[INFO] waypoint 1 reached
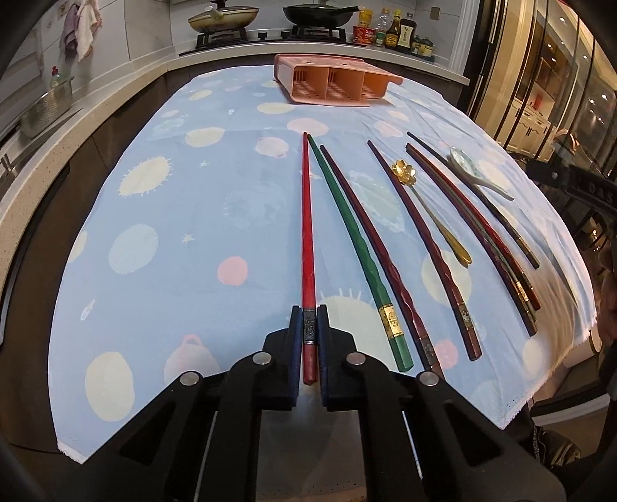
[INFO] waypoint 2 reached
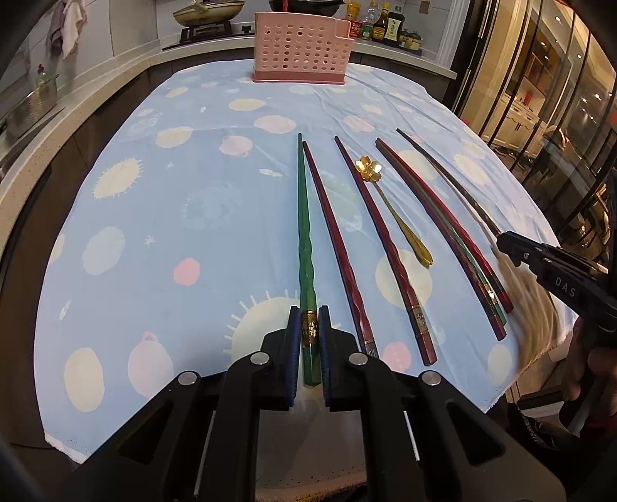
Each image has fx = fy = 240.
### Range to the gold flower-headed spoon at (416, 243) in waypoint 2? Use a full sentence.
The z-distance from the camera to the gold flower-headed spoon at (416, 243) in waypoint 2 is 17.2cm.

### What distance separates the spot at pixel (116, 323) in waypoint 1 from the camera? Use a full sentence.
The camera is separated from the spot at pixel (116, 323) in waypoint 1 by 11.1cm.

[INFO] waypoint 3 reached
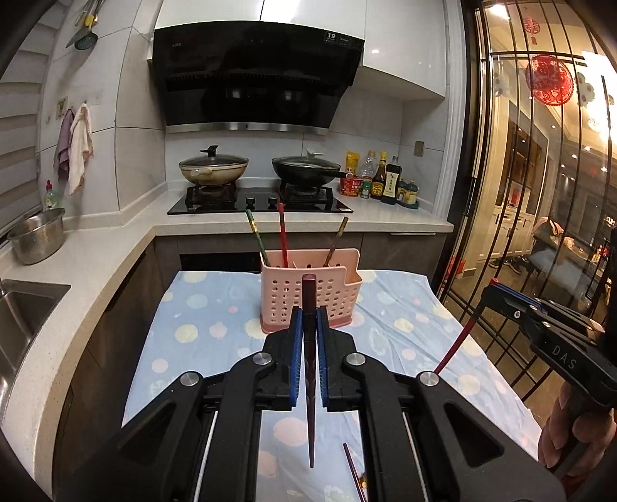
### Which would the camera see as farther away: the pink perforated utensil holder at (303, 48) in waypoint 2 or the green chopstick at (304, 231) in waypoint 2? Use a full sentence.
Checking the pink perforated utensil holder at (303, 48) in waypoint 2 against the green chopstick at (304, 231) in waypoint 2, the farther from the camera turns out to be the pink perforated utensil holder.

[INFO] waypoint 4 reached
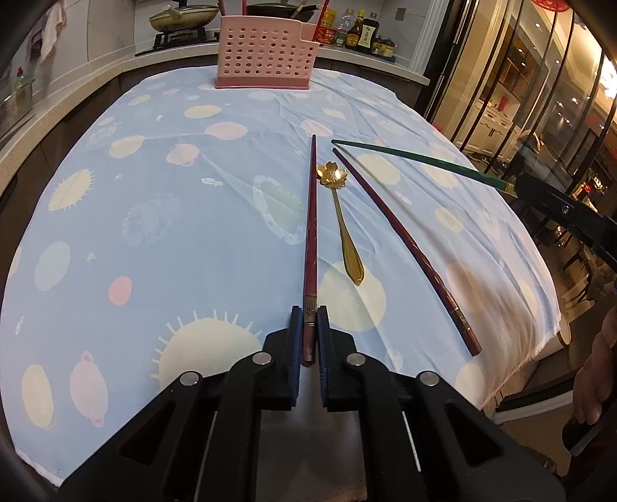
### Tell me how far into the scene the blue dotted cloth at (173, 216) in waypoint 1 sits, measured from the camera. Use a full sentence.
The depth of the blue dotted cloth at (173, 216) in waypoint 1 is 16.5cm.

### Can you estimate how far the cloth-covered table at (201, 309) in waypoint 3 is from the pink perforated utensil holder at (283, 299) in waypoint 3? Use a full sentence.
The Euclidean distance from the pink perforated utensil holder at (283, 299) in waypoint 3 to the cloth-covered table at (201, 309) in waypoint 3 measures 19.6cm.

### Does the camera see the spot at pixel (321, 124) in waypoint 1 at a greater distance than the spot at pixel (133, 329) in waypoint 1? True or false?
True.

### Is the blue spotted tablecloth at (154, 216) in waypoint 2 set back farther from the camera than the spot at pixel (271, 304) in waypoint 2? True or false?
True.

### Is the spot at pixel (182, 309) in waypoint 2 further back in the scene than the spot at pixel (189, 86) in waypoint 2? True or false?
False.

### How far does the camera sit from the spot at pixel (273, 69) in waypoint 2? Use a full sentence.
The spot at pixel (273, 69) in waypoint 2 is at a depth of 34.0cm.

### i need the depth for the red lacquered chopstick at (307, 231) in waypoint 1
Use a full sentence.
The red lacquered chopstick at (307, 231) in waypoint 1 sits 16.1cm from the camera.

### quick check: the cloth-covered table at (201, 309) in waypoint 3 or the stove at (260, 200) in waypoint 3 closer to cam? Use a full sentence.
From the camera's viewpoint, the closer of the cloth-covered table at (201, 309) in waypoint 3 and the stove at (260, 200) in waypoint 3 is the cloth-covered table.

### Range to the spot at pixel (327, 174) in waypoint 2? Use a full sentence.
From where the picture was taken, the spot at pixel (327, 174) in waypoint 2 is about 20.7cm away.

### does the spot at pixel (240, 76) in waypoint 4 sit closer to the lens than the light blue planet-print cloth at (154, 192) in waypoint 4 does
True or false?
False.

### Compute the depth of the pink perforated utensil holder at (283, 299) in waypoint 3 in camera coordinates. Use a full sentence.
The distance from the camera to the pink perforated utensil holder at (283, 299) in waypoint 3 comes out to 39.7cm.

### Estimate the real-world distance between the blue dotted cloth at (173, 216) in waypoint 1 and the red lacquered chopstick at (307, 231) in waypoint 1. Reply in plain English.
Straight-line distance, the blue dotted cloth at (173, 216) in waypoint 1 to the red lacquered chopstick at (307, 231) in waypoint 1: 10.7cm.

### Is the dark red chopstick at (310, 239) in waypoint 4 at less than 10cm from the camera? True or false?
False.

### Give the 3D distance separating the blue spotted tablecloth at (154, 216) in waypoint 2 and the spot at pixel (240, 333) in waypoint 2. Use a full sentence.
From the blue spotted tablecloth at (154, 216) in waypoint 2 to the spot at pixel (240, 333) in waypoint 2 it is 12.0cm.

